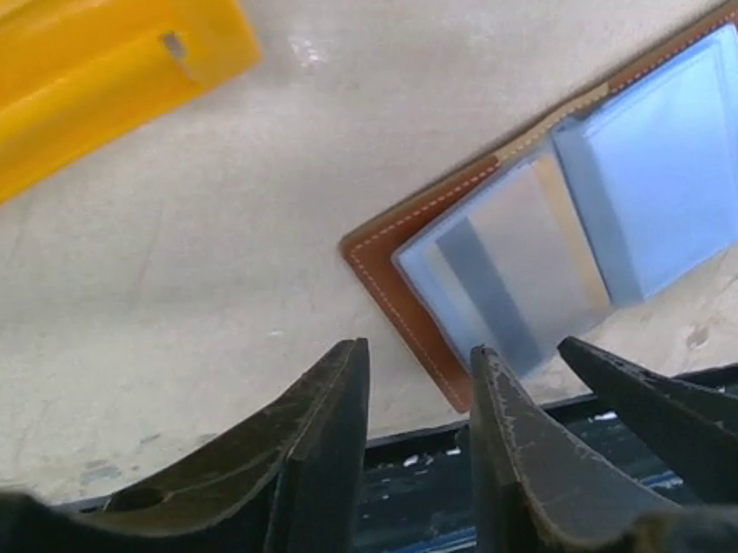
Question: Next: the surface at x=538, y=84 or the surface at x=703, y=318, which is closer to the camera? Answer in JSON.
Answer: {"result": "surface at x=538, y=84"}

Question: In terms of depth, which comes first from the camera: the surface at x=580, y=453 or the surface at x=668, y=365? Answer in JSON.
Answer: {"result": "surface at x=580, y=453"}

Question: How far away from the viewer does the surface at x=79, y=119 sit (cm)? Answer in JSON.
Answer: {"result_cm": 14.4}

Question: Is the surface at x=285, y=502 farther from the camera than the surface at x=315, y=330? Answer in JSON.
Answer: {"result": false}

